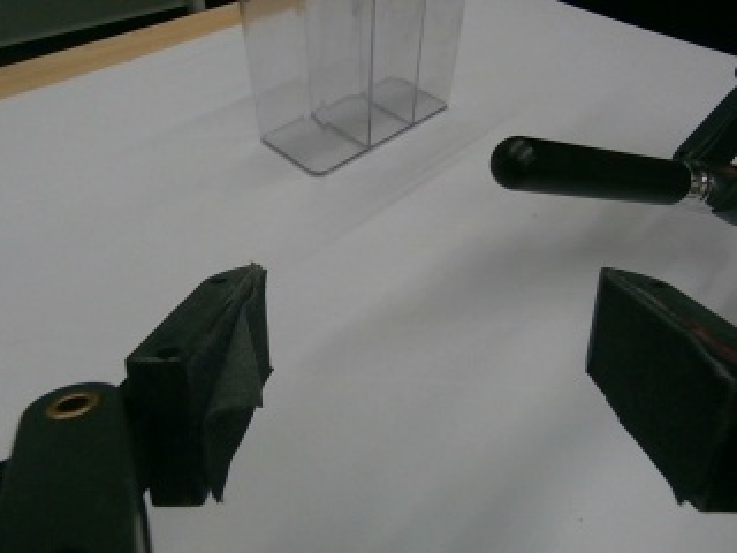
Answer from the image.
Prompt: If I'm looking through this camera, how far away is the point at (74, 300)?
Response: 22.9 cm

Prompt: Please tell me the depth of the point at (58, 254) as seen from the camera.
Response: 24.8 cm

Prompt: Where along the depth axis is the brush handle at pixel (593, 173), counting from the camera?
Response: 15.9 cm

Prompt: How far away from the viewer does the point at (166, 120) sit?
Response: 33.3 cm

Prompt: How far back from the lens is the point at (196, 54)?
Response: 40.0 cm

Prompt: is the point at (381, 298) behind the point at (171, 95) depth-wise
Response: no

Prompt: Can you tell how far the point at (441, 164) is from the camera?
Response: 31.0 cm

